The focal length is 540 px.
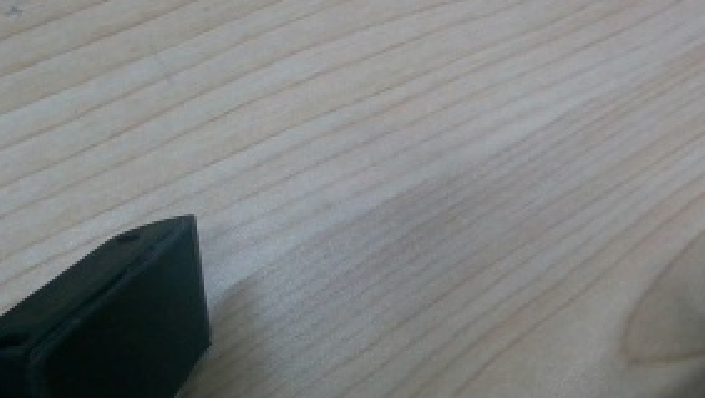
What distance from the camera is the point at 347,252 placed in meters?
0.107

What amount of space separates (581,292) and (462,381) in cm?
2.9

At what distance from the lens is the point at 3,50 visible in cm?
14.0

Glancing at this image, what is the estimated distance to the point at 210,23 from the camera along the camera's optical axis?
0.453ft

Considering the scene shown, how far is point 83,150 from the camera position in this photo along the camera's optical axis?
0.408 ft

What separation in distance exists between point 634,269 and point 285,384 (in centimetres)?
6.9

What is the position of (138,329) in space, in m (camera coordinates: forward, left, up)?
(0.073, 0.027, -0.017)

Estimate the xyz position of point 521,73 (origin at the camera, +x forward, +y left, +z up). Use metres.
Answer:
(0.123, -0.039, 0.029)

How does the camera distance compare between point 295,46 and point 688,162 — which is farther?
point 295,46

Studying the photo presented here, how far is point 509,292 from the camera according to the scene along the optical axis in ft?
0.328

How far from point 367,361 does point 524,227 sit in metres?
0.041

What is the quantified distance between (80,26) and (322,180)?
0.247 ft

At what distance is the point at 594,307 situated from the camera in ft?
0.318

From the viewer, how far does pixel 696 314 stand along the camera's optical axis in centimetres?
9.4

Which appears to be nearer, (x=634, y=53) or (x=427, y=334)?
(x=427, y=334)

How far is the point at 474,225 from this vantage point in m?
0.107

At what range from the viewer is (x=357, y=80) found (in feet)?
0.413

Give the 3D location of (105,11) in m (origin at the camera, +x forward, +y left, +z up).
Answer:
(0.143, 0.060, 0.046)

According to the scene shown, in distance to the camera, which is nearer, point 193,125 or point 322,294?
point 322,294

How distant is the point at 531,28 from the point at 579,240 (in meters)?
0.056

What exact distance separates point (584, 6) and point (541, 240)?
0.065m
